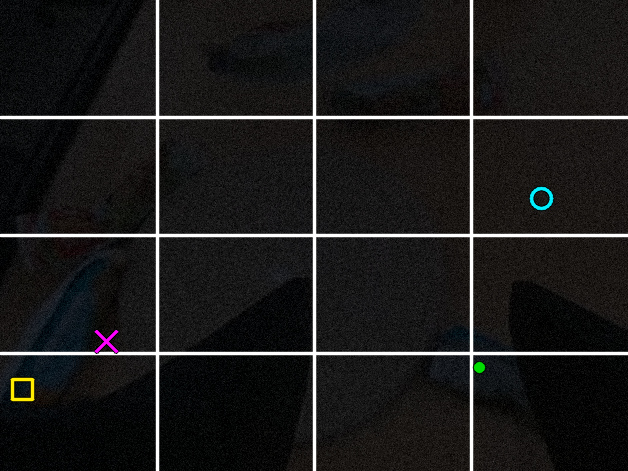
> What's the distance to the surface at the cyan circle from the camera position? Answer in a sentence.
I'd estimate 315 millimeters.
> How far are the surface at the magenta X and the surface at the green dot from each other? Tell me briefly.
Somewhere around 217 millimeters.
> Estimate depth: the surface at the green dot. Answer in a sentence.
The surface at the green dot sits about 253 millimeters away.
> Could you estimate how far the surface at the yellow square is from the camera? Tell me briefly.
Roughly 287 millimeters from the viewpoint.
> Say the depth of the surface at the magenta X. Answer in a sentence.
It's about 316 millimeters away.
